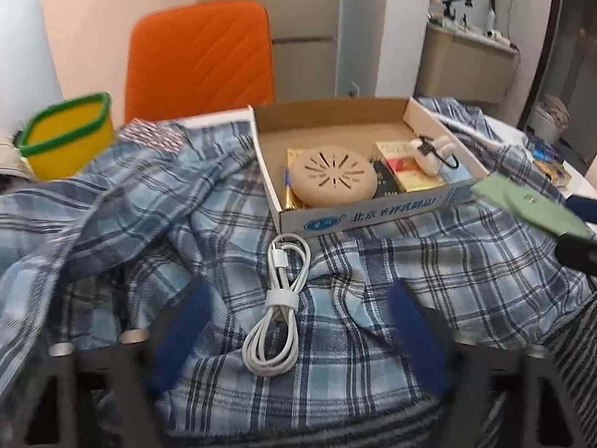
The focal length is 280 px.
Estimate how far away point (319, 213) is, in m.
0.22
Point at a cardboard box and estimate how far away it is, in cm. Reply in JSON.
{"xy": [353, 124], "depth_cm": 37.7}
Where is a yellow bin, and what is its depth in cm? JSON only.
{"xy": [72, 131], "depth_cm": 23.2}
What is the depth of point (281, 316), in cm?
18.0
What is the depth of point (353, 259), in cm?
21.5
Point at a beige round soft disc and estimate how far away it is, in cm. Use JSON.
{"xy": [325, 176], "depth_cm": 24.7}
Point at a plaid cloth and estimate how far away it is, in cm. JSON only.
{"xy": [80, 258], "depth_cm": 13.2}
